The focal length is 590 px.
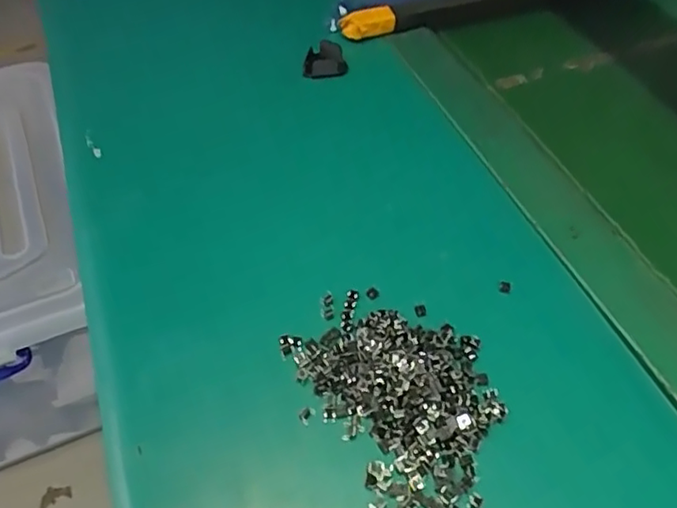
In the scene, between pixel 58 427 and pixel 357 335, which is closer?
pixel 357 335

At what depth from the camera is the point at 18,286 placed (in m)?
0.793

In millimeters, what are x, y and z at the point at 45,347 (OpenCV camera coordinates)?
(-485, 155, 974)

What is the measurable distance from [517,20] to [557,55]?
0.231ft

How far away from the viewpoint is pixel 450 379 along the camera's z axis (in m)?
0.329

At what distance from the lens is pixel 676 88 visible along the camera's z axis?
577 millimetres

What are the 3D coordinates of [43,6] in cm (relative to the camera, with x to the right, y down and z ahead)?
(-34.7, -29.0, 69.1)

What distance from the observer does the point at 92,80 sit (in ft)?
2.855

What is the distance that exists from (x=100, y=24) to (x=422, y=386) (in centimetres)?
65.9

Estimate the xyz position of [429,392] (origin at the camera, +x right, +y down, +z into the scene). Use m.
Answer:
(0.050, 0.076, 0.322)

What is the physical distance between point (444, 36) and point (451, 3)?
39 millimetres

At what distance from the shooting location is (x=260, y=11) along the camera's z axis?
805 millimetres

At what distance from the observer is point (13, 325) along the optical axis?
770 mm

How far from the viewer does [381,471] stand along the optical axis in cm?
30.4

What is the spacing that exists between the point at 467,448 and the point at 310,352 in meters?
0.103

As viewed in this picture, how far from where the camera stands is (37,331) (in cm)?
77.8

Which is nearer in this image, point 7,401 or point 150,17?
point 150,17

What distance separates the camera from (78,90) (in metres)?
0.897

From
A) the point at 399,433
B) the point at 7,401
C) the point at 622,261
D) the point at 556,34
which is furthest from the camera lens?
the point at 7,401

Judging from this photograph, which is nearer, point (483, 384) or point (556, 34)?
point (483, 384)

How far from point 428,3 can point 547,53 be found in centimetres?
16.1

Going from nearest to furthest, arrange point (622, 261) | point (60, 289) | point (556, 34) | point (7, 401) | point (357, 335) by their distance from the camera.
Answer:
point (357, 335) < point (622, 261) < point (556, 34) < point (60, 289) < point (7, 401)

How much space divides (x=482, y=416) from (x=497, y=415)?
11 mm
